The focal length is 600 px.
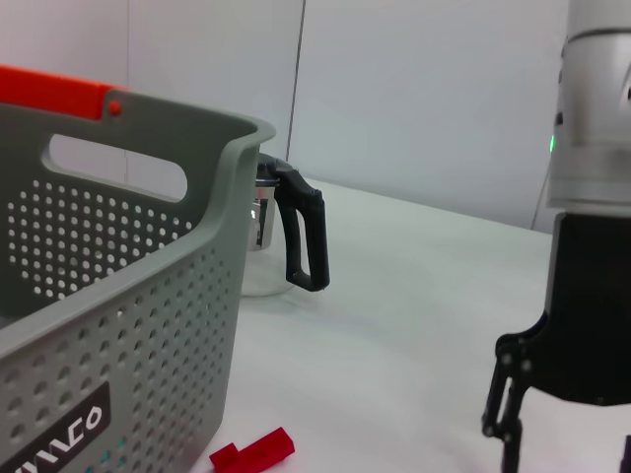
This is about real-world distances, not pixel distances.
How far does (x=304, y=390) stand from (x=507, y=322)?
243mm

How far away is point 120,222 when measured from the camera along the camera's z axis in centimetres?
40.1

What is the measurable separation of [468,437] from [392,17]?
0.61 meters

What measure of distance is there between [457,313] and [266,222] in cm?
20.5

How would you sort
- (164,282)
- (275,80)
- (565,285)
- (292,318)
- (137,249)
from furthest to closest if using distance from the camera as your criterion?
(275,80)
(292,318)
(137,249)
(565,285)
(164,282)

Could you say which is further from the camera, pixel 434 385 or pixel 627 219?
pixel 434 385

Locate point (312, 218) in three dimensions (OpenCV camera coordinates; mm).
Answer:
(3, -19, 513)

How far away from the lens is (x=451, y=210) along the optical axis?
2.960 ft

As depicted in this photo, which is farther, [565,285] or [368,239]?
[368,239]

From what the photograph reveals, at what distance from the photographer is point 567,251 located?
0.29 m

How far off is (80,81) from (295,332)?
256 millimetres

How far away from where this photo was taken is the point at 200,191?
1.213 feet

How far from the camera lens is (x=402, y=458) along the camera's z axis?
0.38 metres

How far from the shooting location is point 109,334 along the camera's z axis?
226 mm

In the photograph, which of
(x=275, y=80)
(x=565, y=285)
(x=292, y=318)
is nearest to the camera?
(x=565, y=285)

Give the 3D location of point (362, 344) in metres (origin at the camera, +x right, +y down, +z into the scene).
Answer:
(0.045, 0.088, 0.506)

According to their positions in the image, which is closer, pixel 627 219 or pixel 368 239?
pixel 627 219

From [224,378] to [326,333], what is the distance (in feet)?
0.57

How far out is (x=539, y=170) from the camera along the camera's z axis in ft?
2.76

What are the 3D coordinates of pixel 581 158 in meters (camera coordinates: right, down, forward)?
(0.124, -0.038, 0.276)

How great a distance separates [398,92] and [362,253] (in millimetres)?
295

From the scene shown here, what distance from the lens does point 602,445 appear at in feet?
1.39

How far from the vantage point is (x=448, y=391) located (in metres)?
0.46
